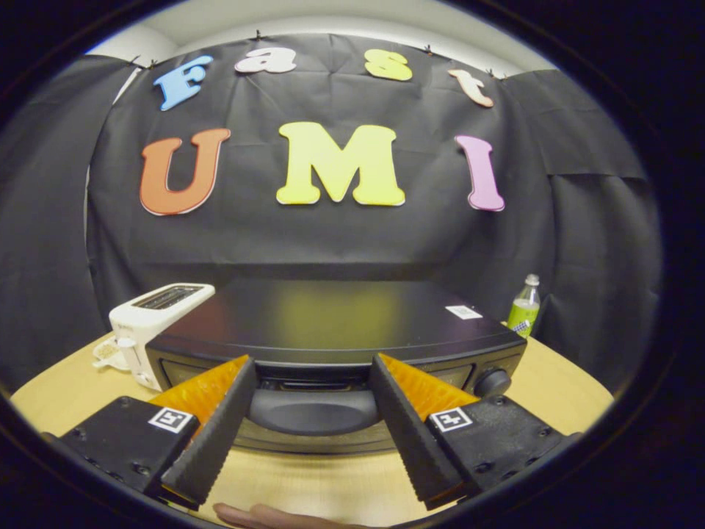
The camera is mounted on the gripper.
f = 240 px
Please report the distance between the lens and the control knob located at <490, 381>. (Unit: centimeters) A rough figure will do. Roughly 15 cm.
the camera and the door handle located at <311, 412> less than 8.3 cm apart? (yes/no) No.
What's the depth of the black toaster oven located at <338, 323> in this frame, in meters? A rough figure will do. Roughly 0.21 m.
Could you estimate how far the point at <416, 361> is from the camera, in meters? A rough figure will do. Roughly 0.15 m.
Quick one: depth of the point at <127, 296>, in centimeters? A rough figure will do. Roughly 47 cm.
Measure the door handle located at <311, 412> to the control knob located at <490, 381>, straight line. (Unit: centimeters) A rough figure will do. Roughly 15 cm.
